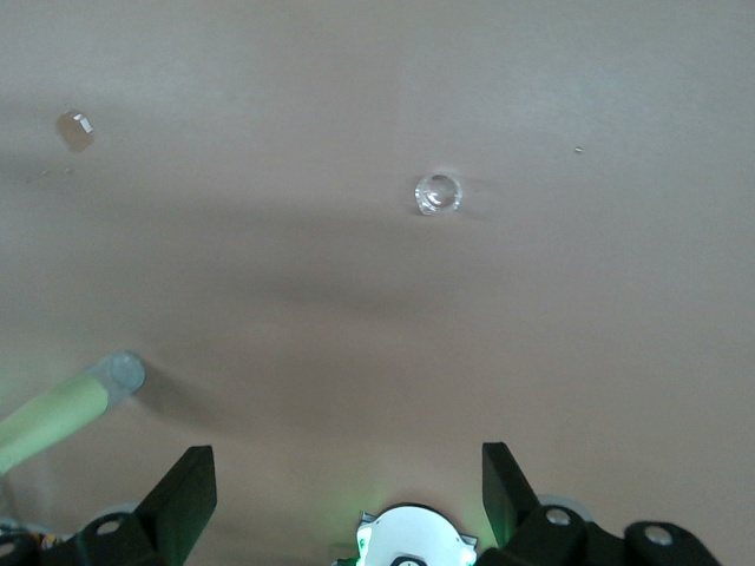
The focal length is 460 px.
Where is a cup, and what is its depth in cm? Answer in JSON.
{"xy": [438, 192], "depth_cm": 57.6}
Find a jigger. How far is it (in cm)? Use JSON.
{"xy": [76, 130], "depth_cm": 65.1}
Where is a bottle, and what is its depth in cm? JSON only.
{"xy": [64, 414], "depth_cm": 60.6}
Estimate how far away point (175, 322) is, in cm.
70.8
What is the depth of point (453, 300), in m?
0.61
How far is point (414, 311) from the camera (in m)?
0.63
